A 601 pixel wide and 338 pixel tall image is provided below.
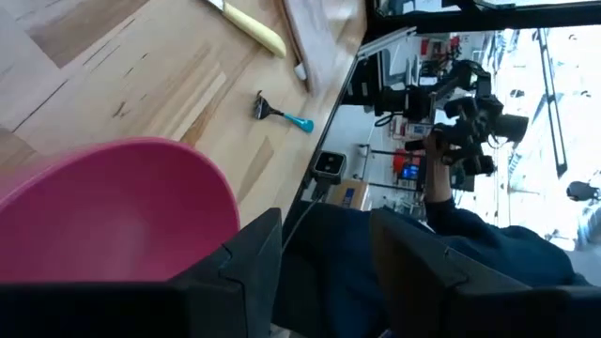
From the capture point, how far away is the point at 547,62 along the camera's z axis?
353.1 centimetres

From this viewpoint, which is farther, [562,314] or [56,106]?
[56,106]

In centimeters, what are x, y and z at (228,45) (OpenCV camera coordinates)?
(-7.0, -11.9, 28.6)

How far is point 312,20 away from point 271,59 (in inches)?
4.77

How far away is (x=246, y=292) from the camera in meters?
0.066

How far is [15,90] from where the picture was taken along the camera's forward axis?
0.147 metres

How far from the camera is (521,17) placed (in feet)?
1.952

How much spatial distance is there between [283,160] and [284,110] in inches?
2.65

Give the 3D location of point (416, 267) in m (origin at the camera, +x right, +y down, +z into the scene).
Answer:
(0.028, 0.023, 0.074)

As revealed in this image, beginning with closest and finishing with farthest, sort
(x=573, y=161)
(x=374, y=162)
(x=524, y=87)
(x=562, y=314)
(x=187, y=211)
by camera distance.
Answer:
(x=562, y=314) → (x=187, y=211) → (x=573, y=161) → (x=524, y=87) → (x=374, y=162)

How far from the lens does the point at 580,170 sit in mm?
3251

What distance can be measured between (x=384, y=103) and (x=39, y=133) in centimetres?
86.9

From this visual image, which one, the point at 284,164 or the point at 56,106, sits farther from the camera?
the point at 284,164

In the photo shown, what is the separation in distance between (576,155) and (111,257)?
4.402 m

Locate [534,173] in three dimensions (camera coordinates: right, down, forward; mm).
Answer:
(2624, 17, 3401)

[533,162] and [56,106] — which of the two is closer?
[56,106]

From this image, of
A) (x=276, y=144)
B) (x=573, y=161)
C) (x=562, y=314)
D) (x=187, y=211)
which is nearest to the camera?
(x=562, y=314)

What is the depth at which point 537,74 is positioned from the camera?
3.569 metres

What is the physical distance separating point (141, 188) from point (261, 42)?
0.693 feet

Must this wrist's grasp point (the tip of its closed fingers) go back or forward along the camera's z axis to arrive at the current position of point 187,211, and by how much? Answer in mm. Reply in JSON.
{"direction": "forward", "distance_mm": 90}

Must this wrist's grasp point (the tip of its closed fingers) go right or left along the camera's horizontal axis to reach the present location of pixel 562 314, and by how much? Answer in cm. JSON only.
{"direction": "right", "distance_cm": 2.2}

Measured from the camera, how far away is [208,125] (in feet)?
0.905

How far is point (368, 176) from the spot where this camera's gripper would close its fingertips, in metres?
4.863

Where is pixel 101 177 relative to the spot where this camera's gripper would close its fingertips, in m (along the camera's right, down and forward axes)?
(-0.120, -0.016, 0.056)

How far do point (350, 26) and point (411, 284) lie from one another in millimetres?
631

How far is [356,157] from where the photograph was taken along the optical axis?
15.022 feet

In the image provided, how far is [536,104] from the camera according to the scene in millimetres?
3537
